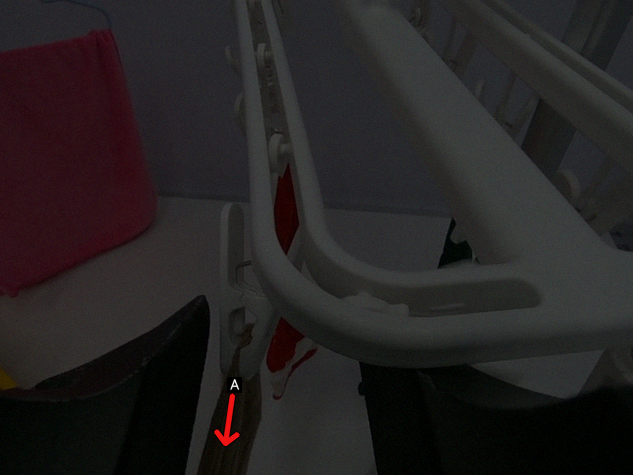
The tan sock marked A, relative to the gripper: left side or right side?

left

